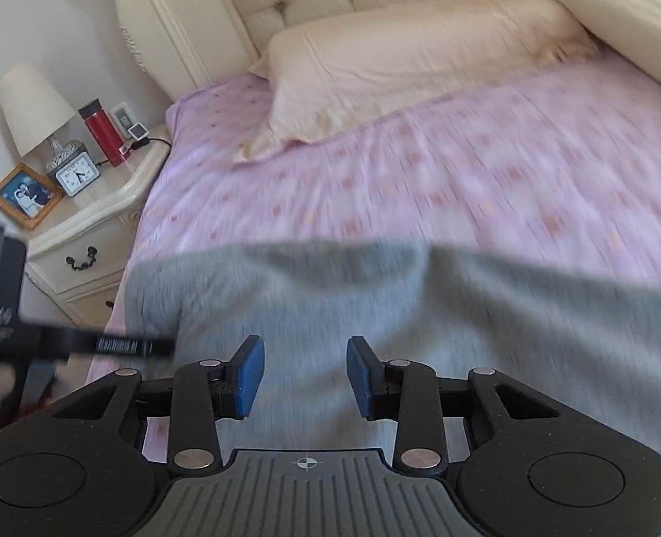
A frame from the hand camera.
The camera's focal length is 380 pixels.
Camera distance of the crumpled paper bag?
I can't see the crumpled paper bag here.
